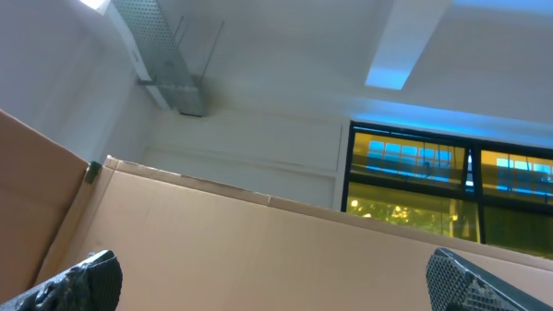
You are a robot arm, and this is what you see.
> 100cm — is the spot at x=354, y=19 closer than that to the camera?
no
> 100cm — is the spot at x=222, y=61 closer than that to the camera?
no
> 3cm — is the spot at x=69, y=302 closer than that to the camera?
no
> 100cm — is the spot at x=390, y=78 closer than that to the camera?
no
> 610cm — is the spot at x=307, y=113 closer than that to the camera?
yes
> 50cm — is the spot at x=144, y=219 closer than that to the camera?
no
